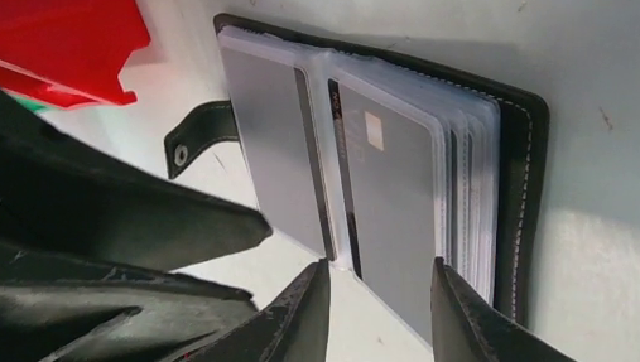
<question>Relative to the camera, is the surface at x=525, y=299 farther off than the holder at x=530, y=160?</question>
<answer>Yes</answer>
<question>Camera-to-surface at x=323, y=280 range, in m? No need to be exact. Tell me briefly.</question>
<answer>Its depth is about 0.13 m.</answer>
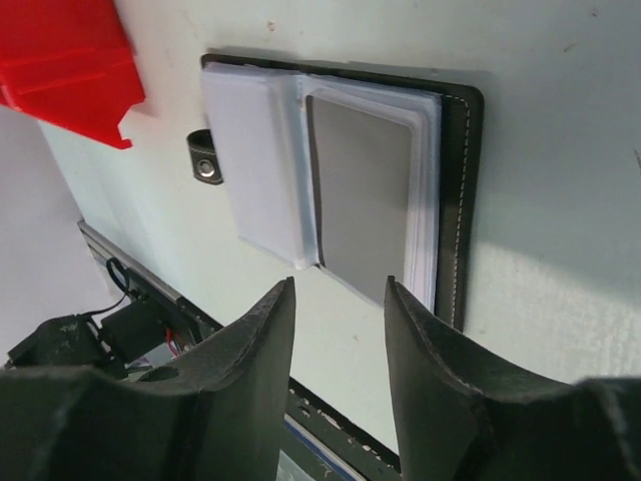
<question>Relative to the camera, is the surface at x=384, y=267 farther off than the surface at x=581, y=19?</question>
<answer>Yes</answer>
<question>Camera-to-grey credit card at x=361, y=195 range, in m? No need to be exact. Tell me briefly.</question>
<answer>Its depth is about 0.17 m.</answer>
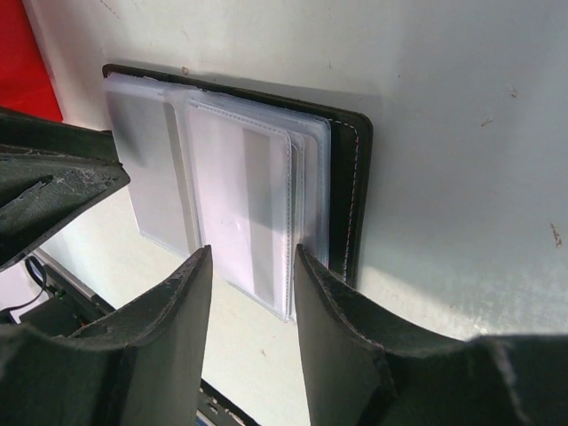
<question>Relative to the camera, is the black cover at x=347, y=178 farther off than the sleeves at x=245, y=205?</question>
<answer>No</answer>
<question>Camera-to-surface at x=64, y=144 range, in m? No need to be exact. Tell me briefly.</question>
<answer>Its depth is about 0.20 m.</answer>
